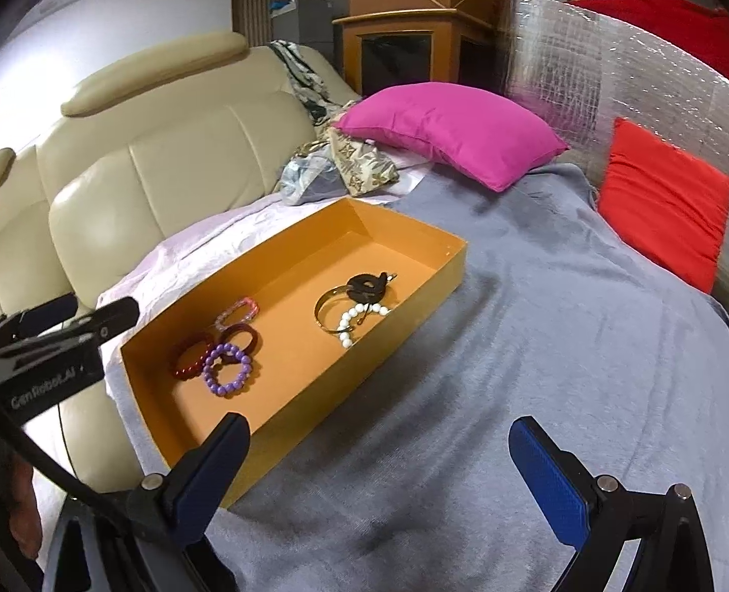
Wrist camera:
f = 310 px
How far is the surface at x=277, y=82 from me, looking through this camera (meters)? 0.694 m
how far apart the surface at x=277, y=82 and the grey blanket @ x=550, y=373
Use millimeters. 909 mm
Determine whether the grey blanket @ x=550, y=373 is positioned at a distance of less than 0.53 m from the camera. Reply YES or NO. YES
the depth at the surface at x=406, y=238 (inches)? 15.7 in
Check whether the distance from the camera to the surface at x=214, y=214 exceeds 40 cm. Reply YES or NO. YES
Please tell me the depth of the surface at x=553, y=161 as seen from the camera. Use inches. 21.0 in
